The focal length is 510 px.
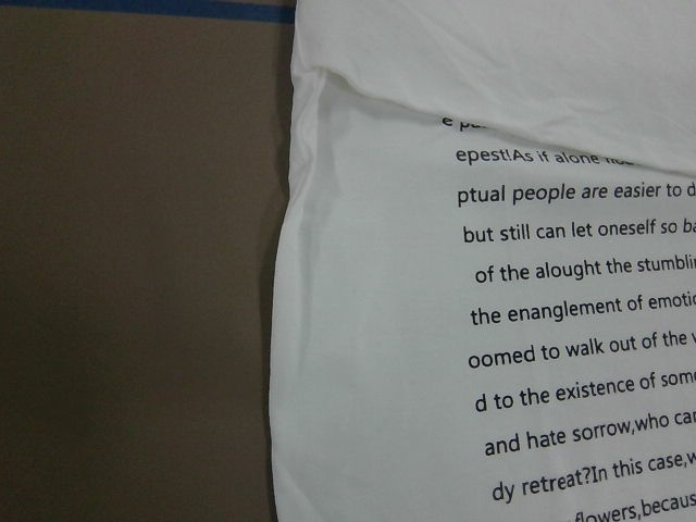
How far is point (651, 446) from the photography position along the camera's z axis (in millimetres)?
283

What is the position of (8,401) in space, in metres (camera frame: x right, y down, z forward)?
(-0.147, 0.059, 0.217)

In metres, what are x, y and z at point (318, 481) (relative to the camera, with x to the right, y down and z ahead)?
(-0.015, 0.103, 0.241)

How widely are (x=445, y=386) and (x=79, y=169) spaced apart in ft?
0.69

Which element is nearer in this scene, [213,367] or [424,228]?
[213,367]

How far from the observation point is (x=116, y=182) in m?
0.24

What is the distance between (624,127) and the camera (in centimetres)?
31.5

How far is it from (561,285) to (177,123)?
8.87 inches

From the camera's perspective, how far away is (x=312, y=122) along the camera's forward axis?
0.27 m

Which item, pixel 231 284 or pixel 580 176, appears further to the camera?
pixel 580 176

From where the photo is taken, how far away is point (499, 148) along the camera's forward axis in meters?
0.29

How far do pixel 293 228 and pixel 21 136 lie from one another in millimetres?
133

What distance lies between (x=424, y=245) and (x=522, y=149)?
0.09 meters

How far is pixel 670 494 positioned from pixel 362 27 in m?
0.31

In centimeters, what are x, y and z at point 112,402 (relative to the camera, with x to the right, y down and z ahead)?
(-10.6, 6.2, 22.6)

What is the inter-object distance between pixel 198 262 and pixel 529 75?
22.1 cm

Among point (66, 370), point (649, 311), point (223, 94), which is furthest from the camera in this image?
point (649, 311)

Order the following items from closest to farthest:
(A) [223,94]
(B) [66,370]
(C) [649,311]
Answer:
(B) [66,370], (A) [223,94], (C) [649,311]

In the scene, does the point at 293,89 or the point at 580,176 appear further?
the point at 580,176

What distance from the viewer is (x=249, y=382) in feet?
0.79

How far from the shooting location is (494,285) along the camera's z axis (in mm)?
279

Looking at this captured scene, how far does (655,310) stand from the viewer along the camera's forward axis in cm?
30.0

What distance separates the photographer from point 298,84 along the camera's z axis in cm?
27.0
